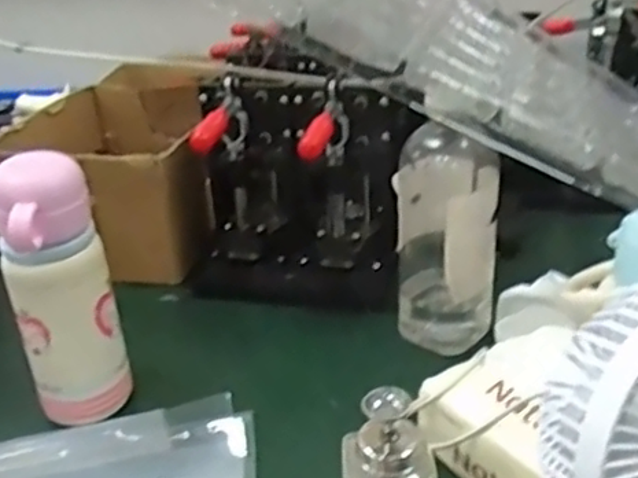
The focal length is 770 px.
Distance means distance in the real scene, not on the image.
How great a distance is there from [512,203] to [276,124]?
347 mm

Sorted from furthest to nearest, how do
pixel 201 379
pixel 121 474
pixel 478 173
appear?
pixel 201 379 → pixel 478 173 → pixel 121 474

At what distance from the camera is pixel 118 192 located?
0.803 metres

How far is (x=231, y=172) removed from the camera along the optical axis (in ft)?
2.855

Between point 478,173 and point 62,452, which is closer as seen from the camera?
point 62,452

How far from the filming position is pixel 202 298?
31.63 inches

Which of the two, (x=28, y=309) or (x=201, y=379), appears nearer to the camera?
(x=28, y=309)

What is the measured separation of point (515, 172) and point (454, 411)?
0.464 m

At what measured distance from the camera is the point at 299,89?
0.765 metres

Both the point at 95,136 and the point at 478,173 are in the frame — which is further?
the point at 95,136

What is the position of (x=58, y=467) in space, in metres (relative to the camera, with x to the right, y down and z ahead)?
(-0.191, 0.168, 0.568)

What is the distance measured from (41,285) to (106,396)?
11.4cm

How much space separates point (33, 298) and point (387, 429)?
0.953ft

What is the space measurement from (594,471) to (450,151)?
328mm

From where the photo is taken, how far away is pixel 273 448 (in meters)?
0.751

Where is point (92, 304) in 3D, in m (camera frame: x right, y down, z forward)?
(-0.173, 0.050, 0.588)

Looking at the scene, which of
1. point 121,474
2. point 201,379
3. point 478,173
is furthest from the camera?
point 201,379

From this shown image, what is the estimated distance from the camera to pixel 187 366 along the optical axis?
2.338 feet

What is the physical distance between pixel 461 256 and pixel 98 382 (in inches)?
12.42

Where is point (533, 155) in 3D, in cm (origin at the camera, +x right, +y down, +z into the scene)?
(13.9, -5.4, 49.4)

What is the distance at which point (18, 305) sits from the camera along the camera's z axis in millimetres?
581

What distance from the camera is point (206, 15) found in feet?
4.419

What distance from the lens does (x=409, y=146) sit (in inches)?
25.23
